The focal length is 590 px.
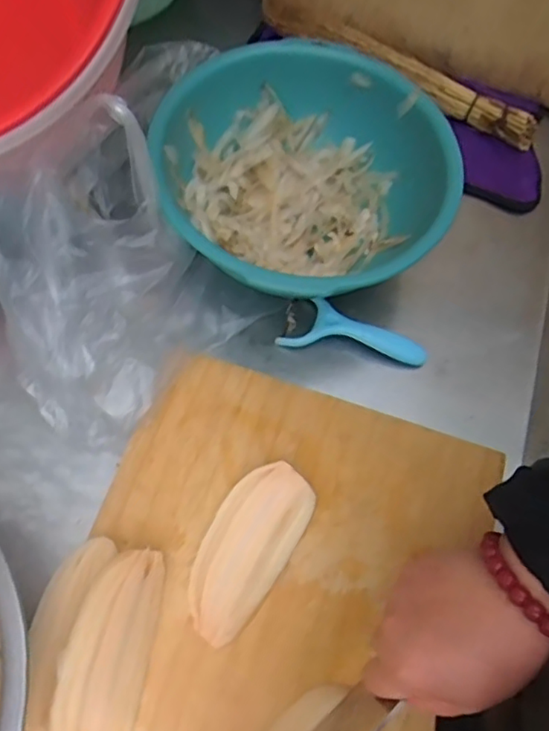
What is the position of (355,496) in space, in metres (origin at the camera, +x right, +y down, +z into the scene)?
(0.070, 0.114, 0.506)

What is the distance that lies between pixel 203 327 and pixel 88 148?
0.590ft

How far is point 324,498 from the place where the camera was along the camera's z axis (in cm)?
50.5

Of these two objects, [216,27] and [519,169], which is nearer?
[519,169]

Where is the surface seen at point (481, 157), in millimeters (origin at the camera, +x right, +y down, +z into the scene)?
(233, -234, 697)

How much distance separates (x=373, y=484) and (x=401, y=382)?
121mm

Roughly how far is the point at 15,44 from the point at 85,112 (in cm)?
14.7

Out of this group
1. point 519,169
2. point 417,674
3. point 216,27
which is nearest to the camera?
point 417,674

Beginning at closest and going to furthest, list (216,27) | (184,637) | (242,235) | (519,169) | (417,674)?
(417,674) → (184,637) → (242,235) → (519,169) → (216,27)

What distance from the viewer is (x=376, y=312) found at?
600mm

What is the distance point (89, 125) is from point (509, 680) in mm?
494

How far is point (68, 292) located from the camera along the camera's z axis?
47.7 cm

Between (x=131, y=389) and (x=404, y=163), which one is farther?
(x=404, y=163)

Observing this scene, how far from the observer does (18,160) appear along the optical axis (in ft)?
1.496

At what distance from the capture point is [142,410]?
49.6cm

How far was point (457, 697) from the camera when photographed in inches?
12.05

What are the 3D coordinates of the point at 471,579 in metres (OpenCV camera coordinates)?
(0.107, 0.117, 0.318)

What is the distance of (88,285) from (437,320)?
0.348 m

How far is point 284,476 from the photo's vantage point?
0.488 m

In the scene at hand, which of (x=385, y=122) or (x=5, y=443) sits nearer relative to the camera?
(x=5, y=443)

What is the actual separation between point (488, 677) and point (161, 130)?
49.8 cm

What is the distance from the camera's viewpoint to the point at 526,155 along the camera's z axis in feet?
2.339

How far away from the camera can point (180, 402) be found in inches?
20.98
